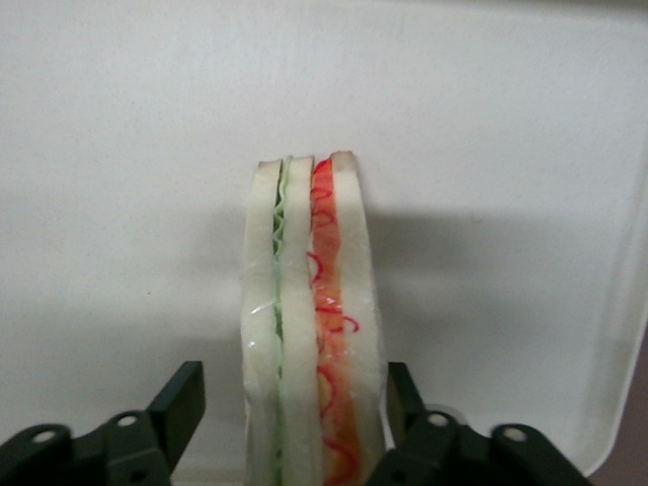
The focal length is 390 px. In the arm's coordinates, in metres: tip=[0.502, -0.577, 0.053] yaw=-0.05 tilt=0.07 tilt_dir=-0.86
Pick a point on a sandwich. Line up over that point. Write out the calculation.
Sandwich: pixel (309, 323)
Spot straight below the gripper: (297, 374)
Gap right in the picture ≈ 0.005 m
Gap up in the picture ≈ 0.030 m
Picture right, in the arm's axes = (cos(yaw), sin(yaw)) = (cos(-0.05), sin(-0.05)) = (0.999, -0.050)
Picture up, in the arm's axes = (-sin(yaw), cos(yaw)) = (0.050, 0.999)
Move = gap right × picture right + gap up × picture up = 0.005 × (0.999, -0.050) + 0.030 × (0.050, 0.999) = (0.006, 0.030) m
Target = tip + move = (0.502, -0.577) + (0.006, 0.030) = (0.508, -0.547) m
Length of the move = √(0.006² + 0.030²) = 0.031 m
Lined up already (within 0.02 m)? 0.031 ≥ 0.02, so no
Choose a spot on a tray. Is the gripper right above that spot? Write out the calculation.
Tray: pixel (122, 152)
Spot straight below the gripper: (297, 374)
Gap right in the picture ≈ -0.082 m
Gap up in the picture ≈ 0.091 m
Picture right, in the arm's axes = (cos(yaw), sin(yaw)) = (cos(-0.05), sin(-0.05)) = (0.999, -0.050)
Picture up, in the arm's axes = (-sin(yaw), cos(yaw)) = (0.050, 0.999)
Move = gap right × picture right + gap up × picture up = -0.082 × (0.999, -0.050) + 0.091 × (0.050, 0.999) = (-0.077, 0.095) m
Target = tip + move = (0.502, -0.577) + (-0.077, 0.095) = (0.425, -0.482) m
Length of the move = √((-0.077)² + 0.095²) = 0.122 m
Lined up (within 0.02 m)? 0.122 ≥ 0.02, so no
